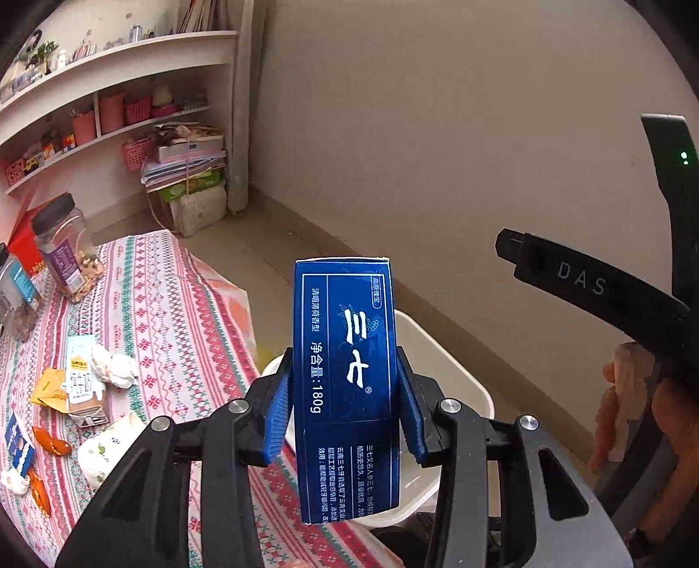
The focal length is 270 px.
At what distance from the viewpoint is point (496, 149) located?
38.2cm

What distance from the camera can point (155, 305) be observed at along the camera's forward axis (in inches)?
12.36

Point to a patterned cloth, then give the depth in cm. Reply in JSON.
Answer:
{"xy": [175, 315], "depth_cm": 31.3}

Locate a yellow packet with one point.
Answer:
(48,387)

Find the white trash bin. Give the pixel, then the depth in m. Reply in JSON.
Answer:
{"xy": [455, 372], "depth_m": 0.312}

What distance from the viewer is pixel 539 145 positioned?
320mm

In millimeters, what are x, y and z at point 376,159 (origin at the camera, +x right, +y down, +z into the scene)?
(77, -307, 583)

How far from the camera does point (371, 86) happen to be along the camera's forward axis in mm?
492

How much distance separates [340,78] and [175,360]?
27.64 inches

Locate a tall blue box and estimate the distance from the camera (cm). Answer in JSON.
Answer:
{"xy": [347, 385], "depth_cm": 9.3}

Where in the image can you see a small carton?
[81,385]

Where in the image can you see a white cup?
(109, 450)

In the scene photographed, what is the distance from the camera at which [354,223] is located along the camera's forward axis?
722 mm

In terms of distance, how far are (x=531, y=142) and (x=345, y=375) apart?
0.490 metres

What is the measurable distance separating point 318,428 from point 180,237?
100.7cm

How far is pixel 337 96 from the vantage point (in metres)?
0.566

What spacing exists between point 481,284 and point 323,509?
546 mm

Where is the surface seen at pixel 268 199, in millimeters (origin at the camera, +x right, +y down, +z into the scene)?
(-288, -343, 956)

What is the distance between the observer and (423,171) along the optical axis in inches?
20.26

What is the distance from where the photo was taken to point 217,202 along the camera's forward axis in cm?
88.1

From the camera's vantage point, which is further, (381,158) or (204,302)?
(381,158)

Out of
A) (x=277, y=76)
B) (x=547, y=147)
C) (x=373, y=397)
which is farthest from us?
(x=277, y=76)

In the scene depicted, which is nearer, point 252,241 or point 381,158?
point 381,158
